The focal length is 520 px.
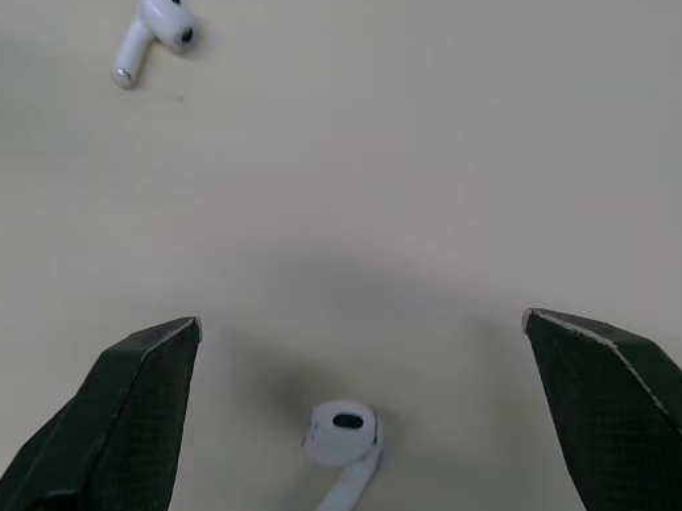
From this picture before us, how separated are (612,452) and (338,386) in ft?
0.235

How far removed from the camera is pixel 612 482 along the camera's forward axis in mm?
73

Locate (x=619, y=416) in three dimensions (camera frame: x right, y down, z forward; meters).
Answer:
(0.039, 0.023, 0.072)

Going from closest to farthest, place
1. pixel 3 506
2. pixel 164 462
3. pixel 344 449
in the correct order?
pixel 3 506 → pixel 164 462 → pixel 344 449

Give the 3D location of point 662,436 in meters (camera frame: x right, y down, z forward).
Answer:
(0.040, 0.023, 0.064)

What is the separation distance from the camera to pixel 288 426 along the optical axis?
0.127m

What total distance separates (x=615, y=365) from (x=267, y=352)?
0.273 ft

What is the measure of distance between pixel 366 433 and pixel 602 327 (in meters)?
0.060

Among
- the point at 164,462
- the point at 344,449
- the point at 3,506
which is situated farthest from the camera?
the point at 344,449

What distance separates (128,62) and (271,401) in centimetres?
10.9

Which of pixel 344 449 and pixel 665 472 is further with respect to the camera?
pixel 344 449

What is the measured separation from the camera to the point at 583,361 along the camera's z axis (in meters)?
0.083

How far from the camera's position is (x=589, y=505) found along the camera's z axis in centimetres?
8.0

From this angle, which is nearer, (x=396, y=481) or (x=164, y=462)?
(x=164, y=462)

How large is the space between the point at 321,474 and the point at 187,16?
0.457 ft

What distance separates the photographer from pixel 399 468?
127mm

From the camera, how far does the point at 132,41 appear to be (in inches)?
6.19

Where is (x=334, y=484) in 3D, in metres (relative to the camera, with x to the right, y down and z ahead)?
(-0.002, 0.056, 0.122)

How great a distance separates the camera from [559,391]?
9.1 centimetres

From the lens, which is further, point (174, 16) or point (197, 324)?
point (174, 16)

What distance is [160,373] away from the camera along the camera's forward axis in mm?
78

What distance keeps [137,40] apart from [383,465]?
0.143m

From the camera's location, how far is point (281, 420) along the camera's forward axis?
12.7 cm
